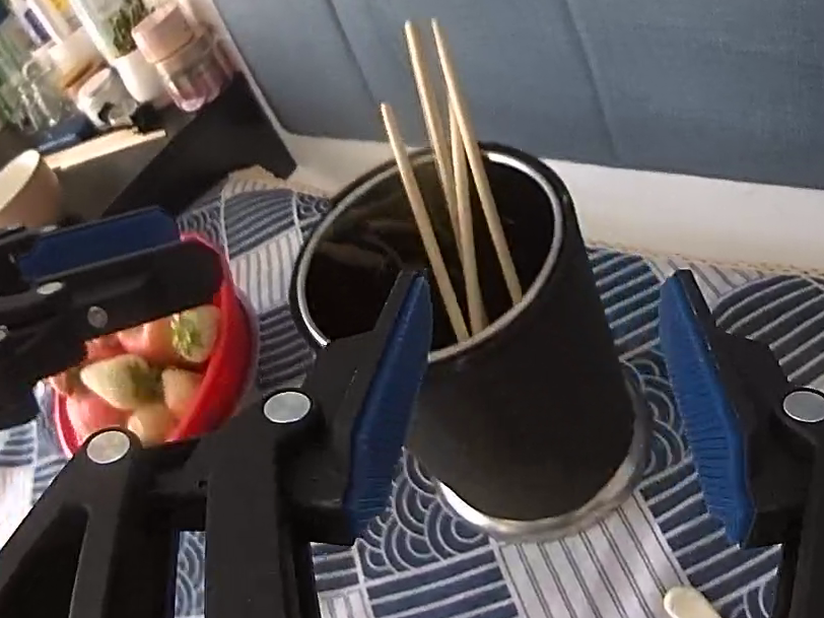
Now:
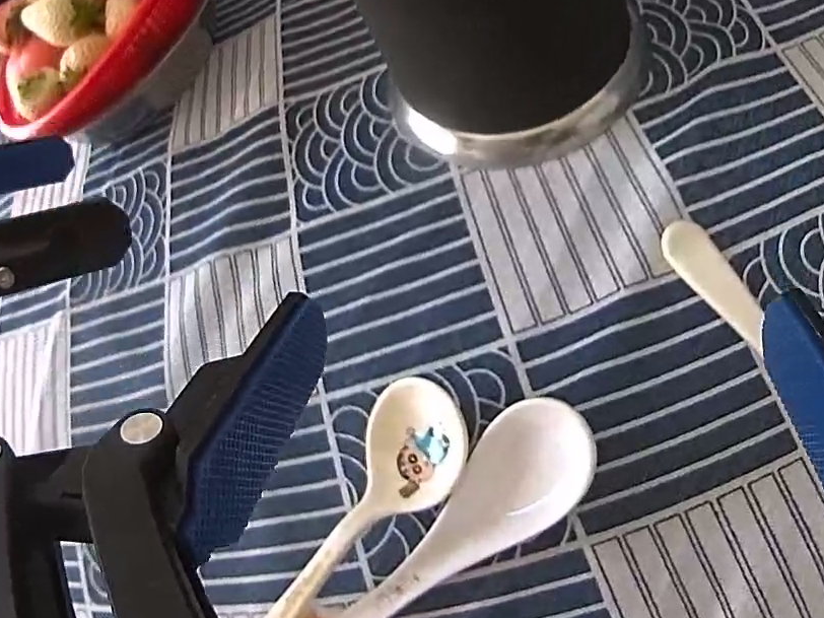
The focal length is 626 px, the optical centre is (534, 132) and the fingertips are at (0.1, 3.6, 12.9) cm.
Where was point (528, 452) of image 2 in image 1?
out of view
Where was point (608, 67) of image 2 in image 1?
[616, 460]
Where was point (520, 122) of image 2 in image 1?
[545, 511]
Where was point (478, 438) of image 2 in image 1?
out of view
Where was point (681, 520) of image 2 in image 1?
out of view
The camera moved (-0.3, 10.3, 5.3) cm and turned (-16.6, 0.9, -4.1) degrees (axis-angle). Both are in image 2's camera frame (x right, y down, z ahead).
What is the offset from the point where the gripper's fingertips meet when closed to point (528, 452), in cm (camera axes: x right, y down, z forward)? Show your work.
Match in image 1: out of view, so can't triangulate
Depth by eye ≈ 16.4 cm
Right of the camera ≈ -0.2 cm
Down from the camera ≈ 9.2 cm
From the fingertips = (right, down, depth) − fingertips = (-0.2, 9.2, 16.4) − (0.1, 3.6, 12.9) = (-0.3, 5.6, 3.5) cm
Would closing now pinch that exact spot? no
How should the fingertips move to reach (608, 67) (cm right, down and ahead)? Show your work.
Match in image 1: (616, 460)
Lens distortion: too large to triangulate
Depth by eye ≈ 24.7 cm
Right of the camera = (x − centre x) × depth ÷ focal length = (608 − 534) × 24.7 ÷ 626 = 2.9 cm
Down from the camera = (y − centre y) × depth ÷ focal length = (67 − 132) × 24.7 ÷ 626 = -2.6 cm
From the fingertips = (right, down, depth) − fingertips = (2.9, -2.6, 24.7) − (0.1, 3.6, 12.9) = (2.8, -6.2, 11.8) cm
Would closing now pinch that exact spot? no
